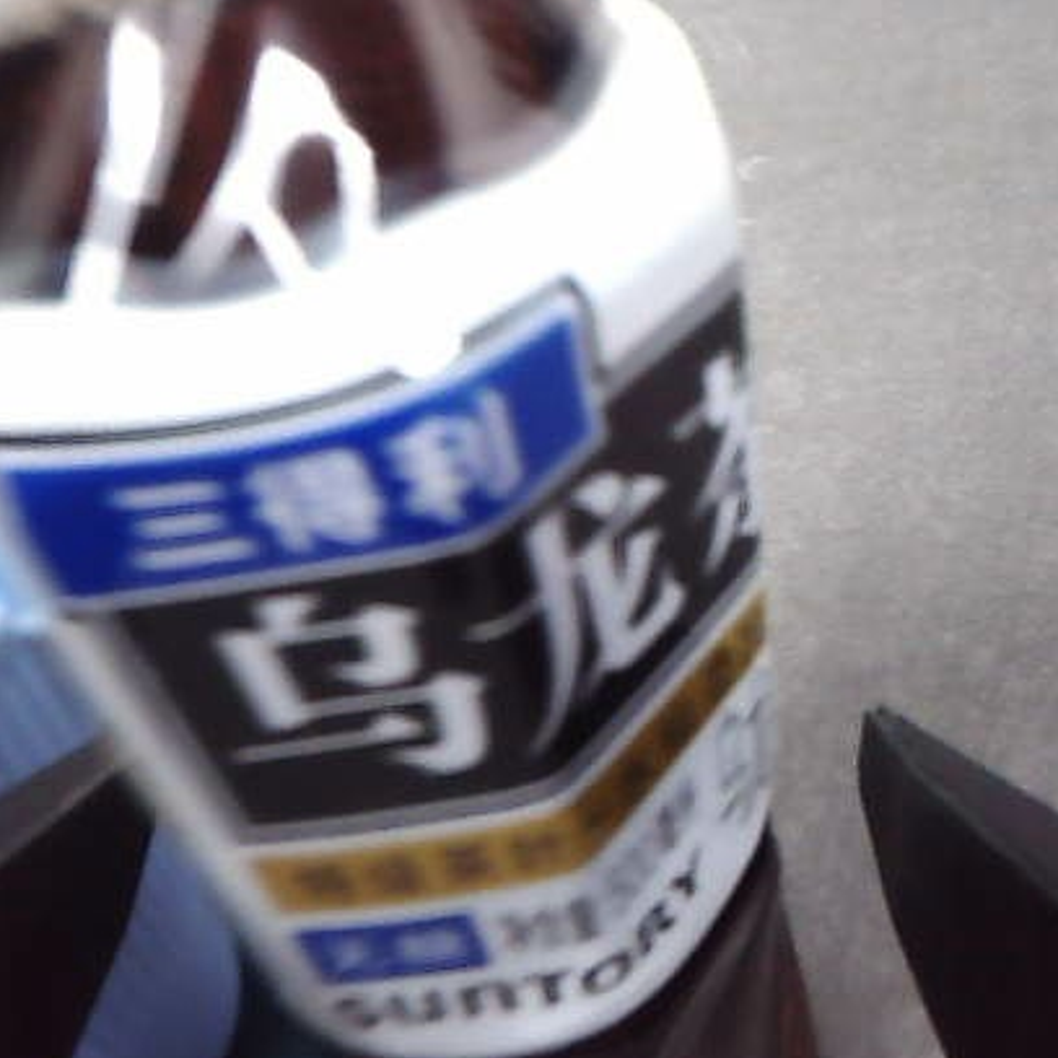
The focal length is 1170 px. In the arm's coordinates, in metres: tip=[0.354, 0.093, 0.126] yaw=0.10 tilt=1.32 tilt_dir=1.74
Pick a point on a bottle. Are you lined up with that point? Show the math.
Bottle: at (413, 527)
Where the gripper would land if it went straight down: (517, 752)
Offset right in the picture ≈ 0.010 m (as if seen from straight overhead; perspective puts the point's pixel left of the landing spot)
Offset up in the picture ≈ -0.039 m (as if seen from straight overhead; perspective puts the point's pixel above the landing spot)
Picture right, in the arm's axes = (cos(yaw), sin(yaw)) = (cos(0.10), sin(0.10)) = (0.995, 0.100)
Picture up, in the arm's axes = (-sin(yaw), cos(yaw)) = (-0.100, 0.995)
Move = offset right · picture right + offset up · picture up = 0.010 · (0.995, 0.100) + (-0.039) · (-0.100, 0.995) = (0.014, -0.038) m
Target = tip + move = (0.354, 0.093) + (0.014, -0.038) = (0.368, 0.055) m
Length of the move = √(0.014² + (-0.038)²) = 0.040 m
Lined up (within 0.02 m)? 0.040 ≥ 0.02, so no
